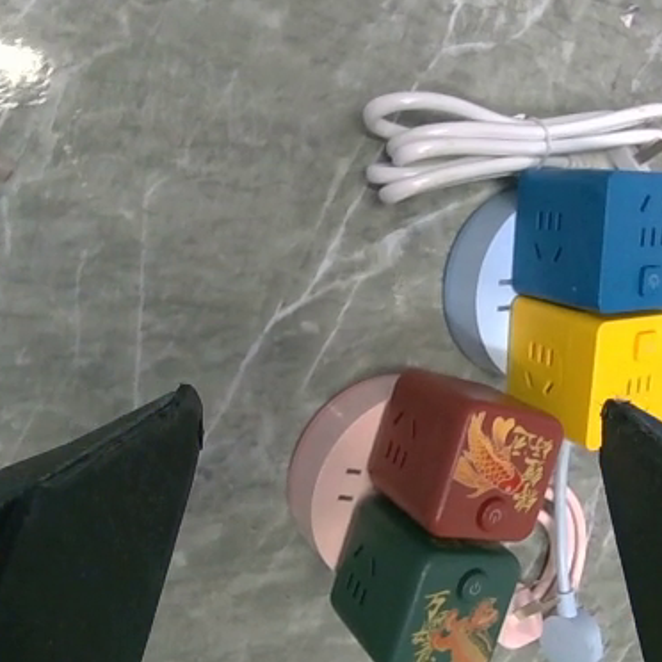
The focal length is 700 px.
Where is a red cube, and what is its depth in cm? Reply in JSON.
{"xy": [461, 458], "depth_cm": 26.8}
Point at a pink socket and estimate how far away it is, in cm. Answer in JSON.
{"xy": [328, 479], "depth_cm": 30.7}
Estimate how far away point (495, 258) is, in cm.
33.2
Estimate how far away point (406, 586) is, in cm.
27.3
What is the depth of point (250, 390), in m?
0.310
